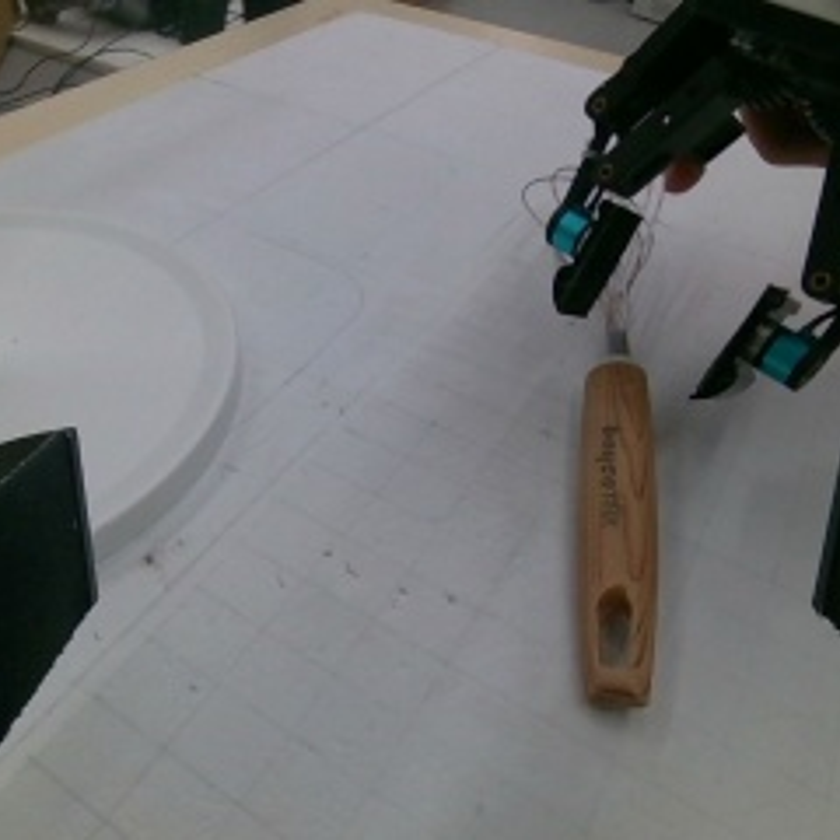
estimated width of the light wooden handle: 2.3 centimeters
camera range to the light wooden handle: 22.3 centimeters
